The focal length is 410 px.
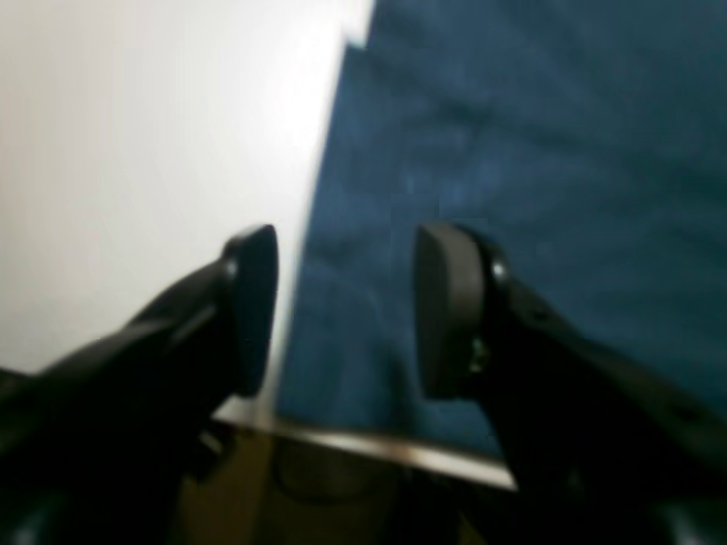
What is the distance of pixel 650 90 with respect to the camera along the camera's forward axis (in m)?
0.205

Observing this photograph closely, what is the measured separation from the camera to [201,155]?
179 millimetres

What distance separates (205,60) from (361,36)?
0.234 ft

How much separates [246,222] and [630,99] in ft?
0.635

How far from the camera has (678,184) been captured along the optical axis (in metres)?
0.202

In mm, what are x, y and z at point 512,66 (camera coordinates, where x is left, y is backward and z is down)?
(-72, -202, -99)

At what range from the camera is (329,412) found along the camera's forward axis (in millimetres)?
181

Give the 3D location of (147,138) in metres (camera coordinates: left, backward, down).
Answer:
(0.094, -0.176, -0.058)

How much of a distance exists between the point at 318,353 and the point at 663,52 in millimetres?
223

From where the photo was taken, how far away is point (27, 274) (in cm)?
17.0

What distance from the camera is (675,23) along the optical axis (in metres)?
0.207

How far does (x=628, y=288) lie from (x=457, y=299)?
0.508 feet

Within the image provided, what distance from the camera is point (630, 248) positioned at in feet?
0.654

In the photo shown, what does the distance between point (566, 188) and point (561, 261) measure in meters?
0.036

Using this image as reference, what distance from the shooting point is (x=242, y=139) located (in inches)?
7.15

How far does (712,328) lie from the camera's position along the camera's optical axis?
0.638ft

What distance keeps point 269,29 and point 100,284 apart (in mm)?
135

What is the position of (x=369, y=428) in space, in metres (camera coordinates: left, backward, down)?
(-0.002, -0.180, 0.069)
